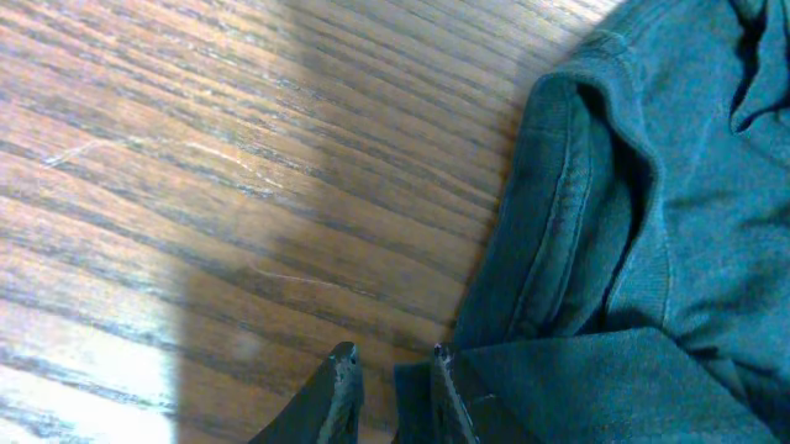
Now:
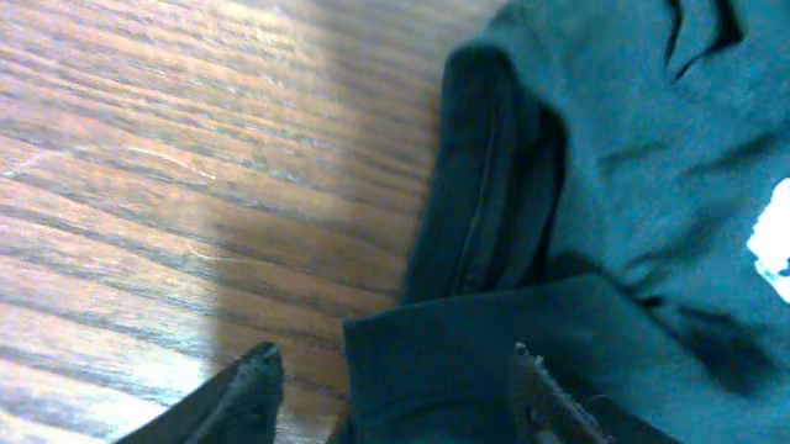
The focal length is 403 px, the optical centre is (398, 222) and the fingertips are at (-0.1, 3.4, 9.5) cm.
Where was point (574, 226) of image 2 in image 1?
[644, 271]
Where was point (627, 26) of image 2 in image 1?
[703, 71]
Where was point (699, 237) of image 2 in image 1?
[757, 291]
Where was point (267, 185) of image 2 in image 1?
[336, 200]
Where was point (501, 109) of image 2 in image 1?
[577, 142]
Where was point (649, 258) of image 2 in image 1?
[707, 307]
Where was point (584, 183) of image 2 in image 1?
[659, 229]
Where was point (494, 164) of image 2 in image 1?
[563, 200]
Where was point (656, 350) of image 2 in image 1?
[723, 411]
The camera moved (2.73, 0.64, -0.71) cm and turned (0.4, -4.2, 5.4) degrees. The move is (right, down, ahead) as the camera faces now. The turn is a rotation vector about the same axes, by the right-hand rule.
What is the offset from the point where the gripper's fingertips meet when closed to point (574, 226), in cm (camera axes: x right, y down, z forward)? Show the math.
In image 1: (644, 271)
Lens distortion: small
With the camera's turn undone = (644, 271) rotated by (-0.4, 4.2, -5.4) degrees = (691, 250)
Disparity in x = 691 - 574 = 117 px
Pixels from centre = 691 - 398 = 293 px
Depth = (focal length * move right - pixels from centre * move ahead) / disparity = (403 * 2.73 - 293 * (-0.71)) / 117 = (1100.19 - (-208.03)) / 117 = 1308.22 / 117 = 11.2 cm
Right of the camera = (x - centre x) * depth / focal length = (574 - 398) * 11.2 / 403 = 4.9 cm
Down from the camera = (y - centre y) * depth / focal length = (226 - 222) * 11.2 / 403 = 0.1 cm
From the fingertips = (right, down, depth) - fingertips = (4.9, 0.1, 11.2) - (-0.1, 3.4, 9.5) = (5.0, -3.3, 1.7) cm
If I closed now, would that point be between the fingertips? no
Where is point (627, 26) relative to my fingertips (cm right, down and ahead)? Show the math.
In image 1: (703, 71)
Lens distortion: small
With the camera's turn undone = (703, 71) rotated by (-0.4, 4.2, -5.4) degrees = (734, 34)
Disparity in x = 734 - 627 = 107 px
Pixels from centre = 734 - 398 = 336 px
Depth = (focal length * move right - pixels from centre * move ahead) / disparity = (403 * 2.73 - 336 * (-0.71)) / 107 = (1100.19 - (-238.56)) / 107 = 1338.75 / 107 = 12.5 cm
Right of the camera: about 7.2 cm
Down from the camera: about -6.2 cm
From the fingertips = (right, down, depth) - fingertips = (7.2, -6.2, 12.5) - (-0.1, 3.4, 9.5) = (7.3, -9.6, 3.0) cm
If I closed now, would that point be between the fingertips? no
